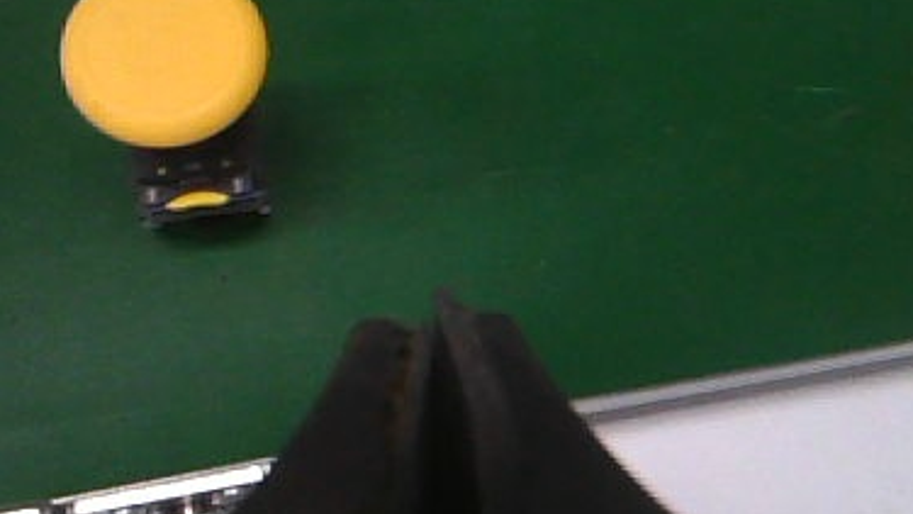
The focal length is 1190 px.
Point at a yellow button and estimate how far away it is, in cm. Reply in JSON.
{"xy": [166, 37], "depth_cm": 23.3}
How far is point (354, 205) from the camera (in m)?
0.29
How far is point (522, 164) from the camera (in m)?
0.30
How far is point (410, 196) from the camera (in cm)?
29.7
